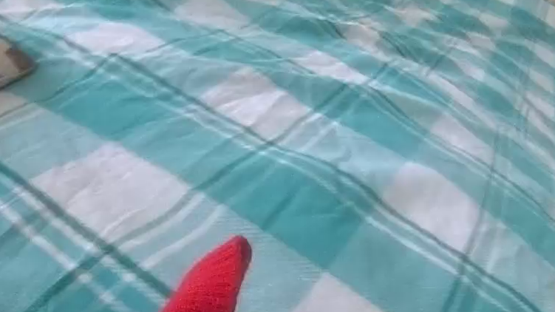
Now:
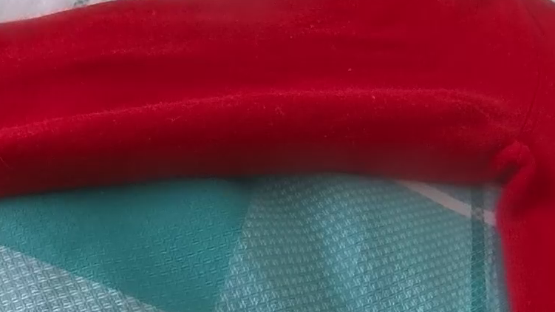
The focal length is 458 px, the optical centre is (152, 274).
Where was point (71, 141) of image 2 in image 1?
out of view
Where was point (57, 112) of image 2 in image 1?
out of view
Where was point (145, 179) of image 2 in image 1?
out of view
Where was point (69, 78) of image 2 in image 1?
out of view
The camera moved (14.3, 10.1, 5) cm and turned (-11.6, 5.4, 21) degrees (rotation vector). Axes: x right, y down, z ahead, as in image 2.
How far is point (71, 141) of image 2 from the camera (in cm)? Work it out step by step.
Match in image 1: out of view, so can't triangulate
Depth ≈ 12.1 cm
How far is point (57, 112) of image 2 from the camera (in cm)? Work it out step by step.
Match in image 1: out of view, so can't triangulate
Depth ≈ 13.5 cm
